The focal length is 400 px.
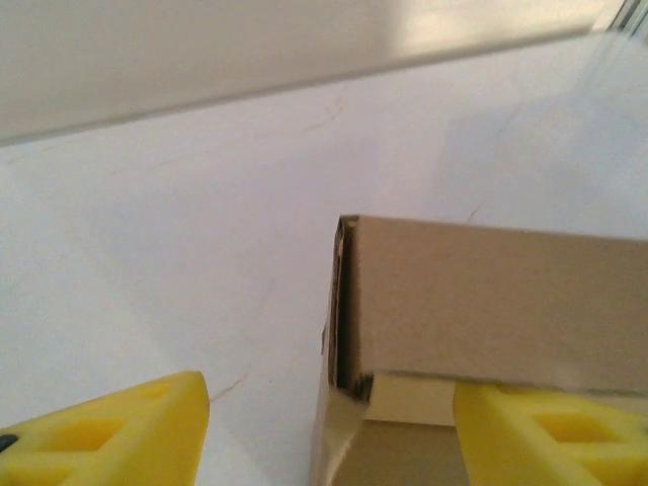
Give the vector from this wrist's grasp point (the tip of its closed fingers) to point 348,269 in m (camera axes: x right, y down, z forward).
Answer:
(0.005, -0.028, 0.009)

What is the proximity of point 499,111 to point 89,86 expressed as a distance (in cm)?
41.6

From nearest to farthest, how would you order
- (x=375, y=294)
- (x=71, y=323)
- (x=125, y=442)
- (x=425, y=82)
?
(x=125, y=442), (x=375, y=294), (x=71, y=323), (x=425, y=82)

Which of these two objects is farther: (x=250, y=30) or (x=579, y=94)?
(x=579, y=94)

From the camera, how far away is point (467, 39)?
0.516 m

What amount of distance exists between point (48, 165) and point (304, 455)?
12.54 inches

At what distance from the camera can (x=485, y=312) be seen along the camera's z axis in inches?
3.55

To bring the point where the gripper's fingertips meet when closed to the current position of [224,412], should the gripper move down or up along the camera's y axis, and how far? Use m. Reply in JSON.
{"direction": "down", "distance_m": 0.061}

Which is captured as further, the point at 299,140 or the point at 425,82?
the point at 425,82

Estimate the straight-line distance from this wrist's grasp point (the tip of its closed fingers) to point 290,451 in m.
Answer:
0.144

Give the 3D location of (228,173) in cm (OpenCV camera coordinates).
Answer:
(-8.3, -5.9, 34.4)

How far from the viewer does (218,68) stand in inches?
16.41

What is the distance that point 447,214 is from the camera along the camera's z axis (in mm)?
327

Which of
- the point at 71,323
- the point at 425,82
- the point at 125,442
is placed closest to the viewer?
the point at 125,442

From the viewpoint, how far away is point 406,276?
0.312ft

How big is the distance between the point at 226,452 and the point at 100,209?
8.35 inches

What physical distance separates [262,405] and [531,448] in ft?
0.624

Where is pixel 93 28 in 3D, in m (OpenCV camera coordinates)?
(-0.202, -0.187, 0.345)

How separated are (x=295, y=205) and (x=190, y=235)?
0.085 meters

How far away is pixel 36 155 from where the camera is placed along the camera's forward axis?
0.349 metres

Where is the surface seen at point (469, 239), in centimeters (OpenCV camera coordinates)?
(3.8, -0.1, 10.5)

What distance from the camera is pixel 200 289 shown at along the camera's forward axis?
0.895 ft

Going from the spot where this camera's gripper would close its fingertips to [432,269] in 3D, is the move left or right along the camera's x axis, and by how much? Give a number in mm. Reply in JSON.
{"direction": "right", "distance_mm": 25}

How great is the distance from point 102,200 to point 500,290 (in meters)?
0.317

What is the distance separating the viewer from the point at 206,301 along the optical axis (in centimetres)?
26.7

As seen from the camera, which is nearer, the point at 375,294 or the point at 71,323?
the point at 375,294

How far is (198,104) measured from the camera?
0.419 metres
